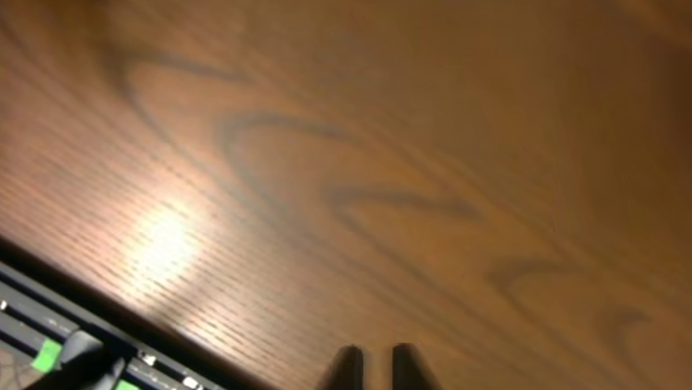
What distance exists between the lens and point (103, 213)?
1.159ft

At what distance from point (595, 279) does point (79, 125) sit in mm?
409

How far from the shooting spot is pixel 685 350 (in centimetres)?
32.7

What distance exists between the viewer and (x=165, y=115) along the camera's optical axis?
34.6 cm

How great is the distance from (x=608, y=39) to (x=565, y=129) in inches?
2.83

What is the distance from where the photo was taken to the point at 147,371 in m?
0.34

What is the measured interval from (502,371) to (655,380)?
0.12 metres

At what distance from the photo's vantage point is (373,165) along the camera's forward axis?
33.7 cm

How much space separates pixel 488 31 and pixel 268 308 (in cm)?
26.5

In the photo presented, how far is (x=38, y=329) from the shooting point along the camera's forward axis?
34.5cm

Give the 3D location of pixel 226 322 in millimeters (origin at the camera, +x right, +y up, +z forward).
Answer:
(-92, -99, 351)

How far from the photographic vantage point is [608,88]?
12.72 inches

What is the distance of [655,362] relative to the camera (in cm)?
32.9

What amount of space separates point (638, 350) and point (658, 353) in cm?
1.5

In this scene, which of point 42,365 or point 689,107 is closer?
point 689,107

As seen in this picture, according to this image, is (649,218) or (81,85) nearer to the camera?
(649,218)

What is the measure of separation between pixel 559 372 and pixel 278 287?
22.8 cm

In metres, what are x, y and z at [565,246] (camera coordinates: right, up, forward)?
(0.166, -0.039, 0.330)

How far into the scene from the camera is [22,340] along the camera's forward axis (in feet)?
1.14

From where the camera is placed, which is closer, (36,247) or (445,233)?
(445,233)

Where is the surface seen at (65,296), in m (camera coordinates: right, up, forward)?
(-0.209, -0.076, 0.344)
